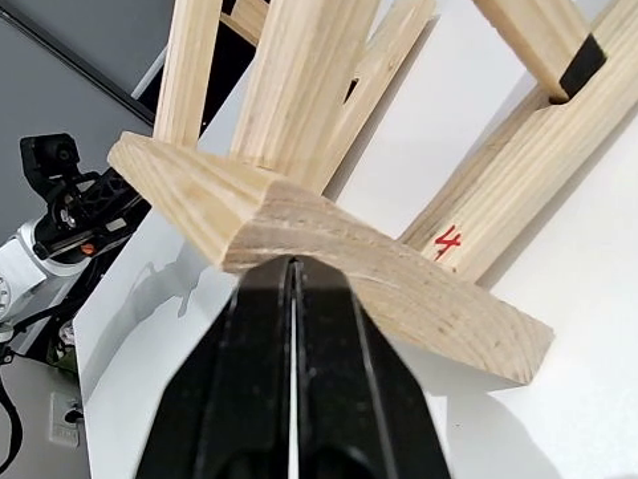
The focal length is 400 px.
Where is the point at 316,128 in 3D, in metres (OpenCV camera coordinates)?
(-0.001, -0.034, 0.123)

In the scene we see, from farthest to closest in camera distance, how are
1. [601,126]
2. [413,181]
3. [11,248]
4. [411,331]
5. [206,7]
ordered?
[11,248] → [413,181] → [206,7] → [601,126] → [411,331]

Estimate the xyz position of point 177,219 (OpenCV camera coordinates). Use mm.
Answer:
(-44, -6, 122)

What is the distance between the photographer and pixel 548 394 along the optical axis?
0.155m

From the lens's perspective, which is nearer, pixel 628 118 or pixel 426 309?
pixel 426 309

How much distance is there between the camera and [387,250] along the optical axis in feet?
0.395

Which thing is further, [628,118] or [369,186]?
[369,186]

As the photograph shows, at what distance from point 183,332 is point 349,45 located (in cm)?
31.3

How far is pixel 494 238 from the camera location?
0.169 m

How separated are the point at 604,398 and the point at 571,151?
0.303 ft

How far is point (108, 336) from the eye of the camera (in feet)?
1.582

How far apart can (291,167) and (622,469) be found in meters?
0.139

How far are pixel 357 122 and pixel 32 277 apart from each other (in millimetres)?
301

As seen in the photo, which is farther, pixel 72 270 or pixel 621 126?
pixel 72 270

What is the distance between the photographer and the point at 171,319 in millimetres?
393

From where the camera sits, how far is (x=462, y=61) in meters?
0.292

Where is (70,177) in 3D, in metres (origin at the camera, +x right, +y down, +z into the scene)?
(-0.194, -0.049, 0.304)

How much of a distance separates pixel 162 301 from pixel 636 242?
0.400m

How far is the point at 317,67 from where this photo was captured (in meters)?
0.116

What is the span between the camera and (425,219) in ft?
0.628

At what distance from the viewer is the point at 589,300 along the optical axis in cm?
16.2

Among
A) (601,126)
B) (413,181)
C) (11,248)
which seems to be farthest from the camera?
(11,248)

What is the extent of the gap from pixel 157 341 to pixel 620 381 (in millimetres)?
363
